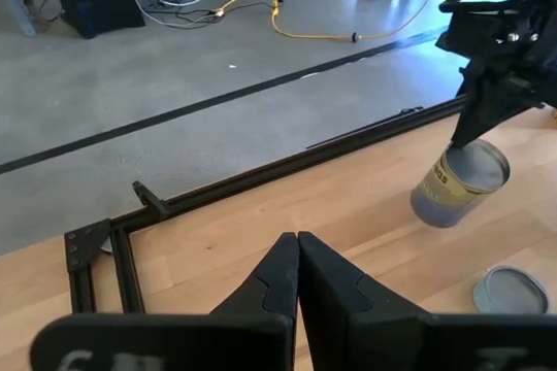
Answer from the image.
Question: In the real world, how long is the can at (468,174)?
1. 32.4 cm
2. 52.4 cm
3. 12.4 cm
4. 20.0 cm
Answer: 3

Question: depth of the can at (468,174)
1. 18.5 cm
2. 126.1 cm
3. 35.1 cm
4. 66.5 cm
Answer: 3

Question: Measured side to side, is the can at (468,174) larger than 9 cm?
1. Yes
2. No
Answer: 2

